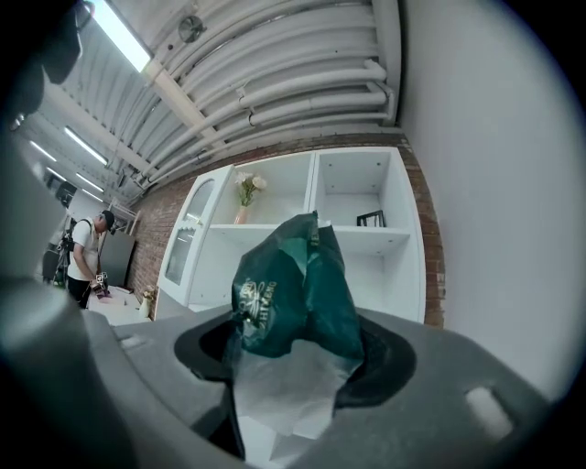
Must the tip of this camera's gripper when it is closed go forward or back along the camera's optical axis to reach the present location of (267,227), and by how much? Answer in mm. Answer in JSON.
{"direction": "forward", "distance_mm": 324}

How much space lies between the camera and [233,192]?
0.632 metres

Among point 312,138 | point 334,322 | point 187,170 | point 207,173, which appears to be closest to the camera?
point 334,322

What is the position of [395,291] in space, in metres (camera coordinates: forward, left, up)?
(0.360, -0.322, -0.184)

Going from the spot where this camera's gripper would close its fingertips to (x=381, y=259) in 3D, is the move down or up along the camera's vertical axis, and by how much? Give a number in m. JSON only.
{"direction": "down", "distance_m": 0.053}

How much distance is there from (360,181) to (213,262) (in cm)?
73.5

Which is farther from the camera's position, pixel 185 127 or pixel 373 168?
pixel 185 127

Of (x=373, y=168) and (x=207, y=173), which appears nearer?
(x=373, y=168)

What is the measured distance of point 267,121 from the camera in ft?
3.075

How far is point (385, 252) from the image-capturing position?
1.484 ft

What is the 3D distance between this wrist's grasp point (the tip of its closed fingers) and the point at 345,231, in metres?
0.290

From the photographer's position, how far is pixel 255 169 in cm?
61.6

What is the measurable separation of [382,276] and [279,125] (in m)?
1.338

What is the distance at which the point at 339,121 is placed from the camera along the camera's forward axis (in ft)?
3.132

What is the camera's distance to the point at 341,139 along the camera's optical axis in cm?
96.2

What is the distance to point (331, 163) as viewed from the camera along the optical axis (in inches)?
19.71

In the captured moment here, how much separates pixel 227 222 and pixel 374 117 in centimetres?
123.4

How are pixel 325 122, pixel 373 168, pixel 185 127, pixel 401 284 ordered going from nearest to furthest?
pixel 401 284 → pixel 373 168 → pixel 325 122 → pixel 185 127

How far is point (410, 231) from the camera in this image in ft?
0.963

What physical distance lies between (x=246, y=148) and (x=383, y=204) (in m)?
1.431

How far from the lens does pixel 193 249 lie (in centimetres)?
48.4

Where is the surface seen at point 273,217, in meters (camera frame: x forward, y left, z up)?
(0.733, 0.105, 0.086)

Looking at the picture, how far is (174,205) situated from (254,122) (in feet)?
4.704

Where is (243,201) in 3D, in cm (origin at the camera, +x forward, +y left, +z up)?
(61.9, 23.4, 15.3)

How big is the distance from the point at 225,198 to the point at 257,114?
33.72 inches

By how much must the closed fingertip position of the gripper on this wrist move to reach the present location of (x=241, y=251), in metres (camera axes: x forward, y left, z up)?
(0.601, 0.268, -0.042)

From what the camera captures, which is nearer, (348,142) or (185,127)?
(348,142)
